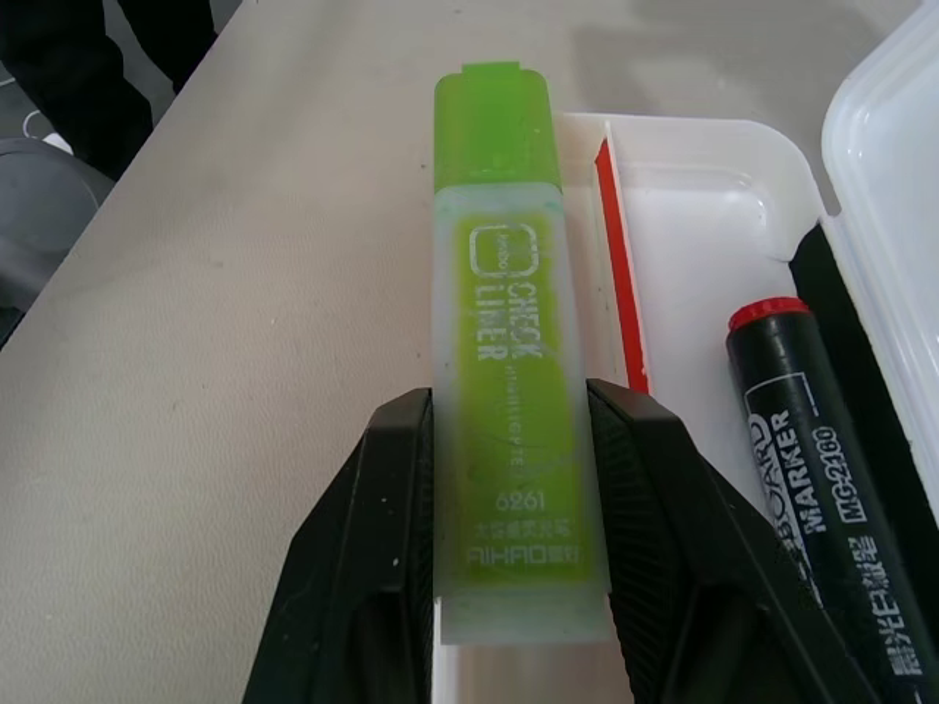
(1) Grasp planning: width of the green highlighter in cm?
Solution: 2.3
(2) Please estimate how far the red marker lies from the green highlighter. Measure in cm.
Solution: 6.2
